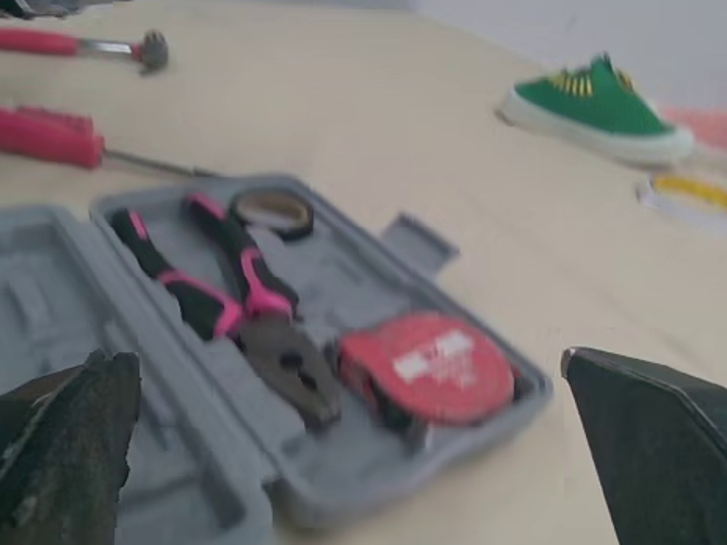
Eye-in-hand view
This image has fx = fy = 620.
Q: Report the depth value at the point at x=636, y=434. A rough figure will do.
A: About 8 cm.
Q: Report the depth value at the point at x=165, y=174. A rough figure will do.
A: About 37 cm.
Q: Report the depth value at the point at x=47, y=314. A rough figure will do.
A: About 22 cm.
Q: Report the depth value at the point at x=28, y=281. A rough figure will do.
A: About 24 cm.
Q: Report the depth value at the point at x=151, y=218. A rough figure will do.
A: About 30 cm.
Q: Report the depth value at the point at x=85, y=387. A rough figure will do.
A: About 8 cm.
